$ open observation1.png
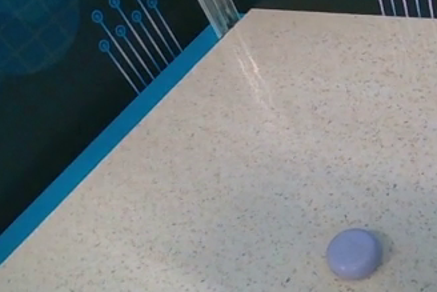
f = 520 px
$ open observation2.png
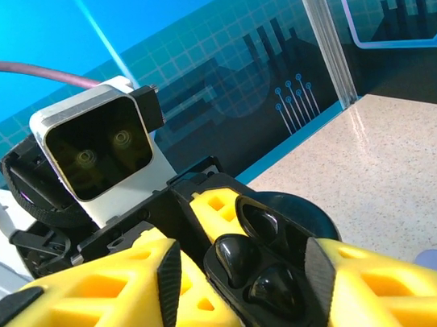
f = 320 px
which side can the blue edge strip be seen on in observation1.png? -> left
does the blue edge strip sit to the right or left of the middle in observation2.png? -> right
